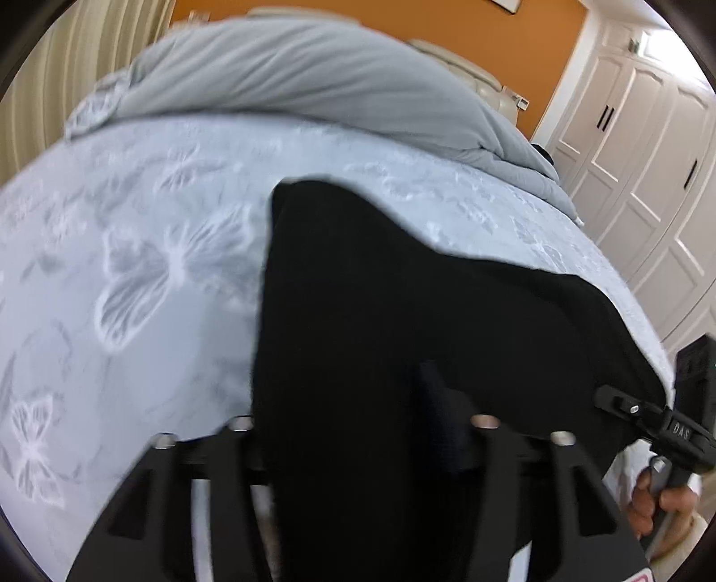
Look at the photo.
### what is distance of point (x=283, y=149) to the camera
350 millimetres

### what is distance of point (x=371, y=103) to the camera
484 millimetres

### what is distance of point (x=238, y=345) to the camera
141 millimetres

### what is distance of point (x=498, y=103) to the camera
1159 millimetres

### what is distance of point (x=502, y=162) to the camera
701 millimetres

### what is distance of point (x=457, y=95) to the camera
501 millimetres

